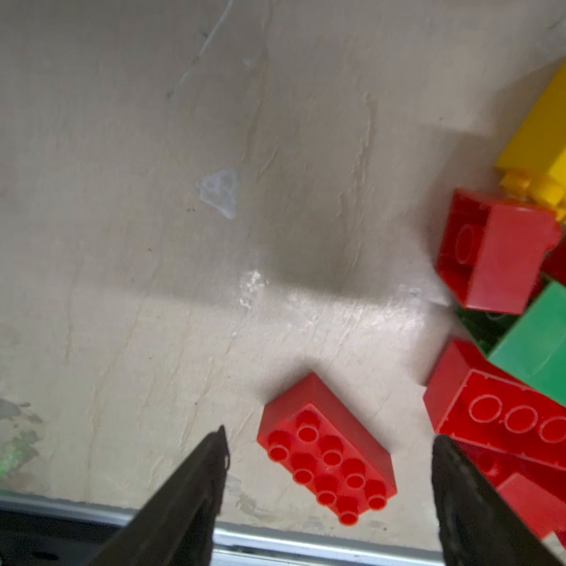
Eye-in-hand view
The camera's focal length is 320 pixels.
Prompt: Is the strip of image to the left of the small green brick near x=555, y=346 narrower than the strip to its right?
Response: no

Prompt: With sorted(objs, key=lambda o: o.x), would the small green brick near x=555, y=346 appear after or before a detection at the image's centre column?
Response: after

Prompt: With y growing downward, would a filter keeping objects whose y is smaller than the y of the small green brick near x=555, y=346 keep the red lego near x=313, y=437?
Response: no

